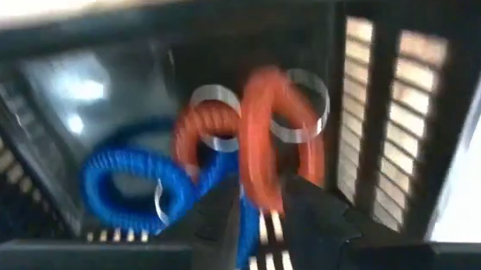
(1) how much do we shift the wrist sideways to center the fingers on the black bin at (390, 121)
(A) 3.8 centimetres to the left
(B) 3.8 centimetres to the right
Solution: (B)
(2) wrist cam: the black bin at (390, 121) above or below the jaws' center line, how far
(A) 2.9 centimetres up
(B) 2.9 centimetres down
Solution: (A)
